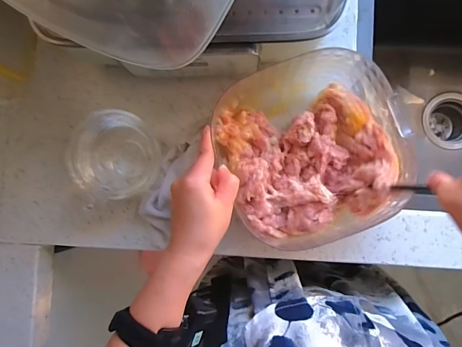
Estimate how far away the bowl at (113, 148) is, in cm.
43.5
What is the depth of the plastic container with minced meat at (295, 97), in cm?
40.2
